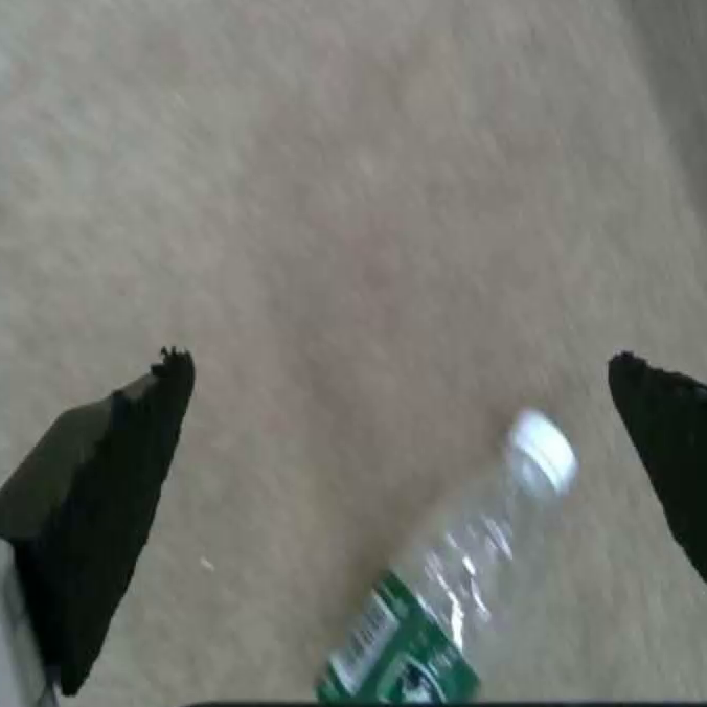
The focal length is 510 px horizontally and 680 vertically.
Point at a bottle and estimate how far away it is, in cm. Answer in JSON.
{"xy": [423, 636], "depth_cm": 22.7}
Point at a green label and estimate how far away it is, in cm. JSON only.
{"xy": [398, 657], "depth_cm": 22.4}
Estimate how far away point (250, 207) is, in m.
0.29
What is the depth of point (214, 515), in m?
0.28
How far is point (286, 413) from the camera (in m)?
0.28
